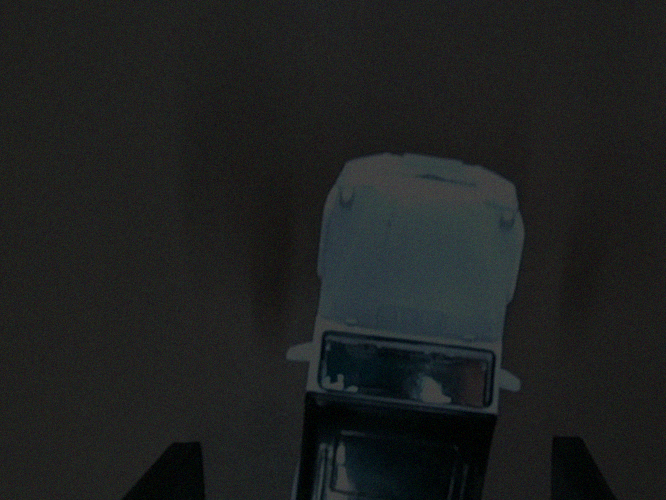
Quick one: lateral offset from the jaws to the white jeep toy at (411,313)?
Right by 0.9cm
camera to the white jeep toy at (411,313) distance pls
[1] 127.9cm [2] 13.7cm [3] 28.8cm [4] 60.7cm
[2]
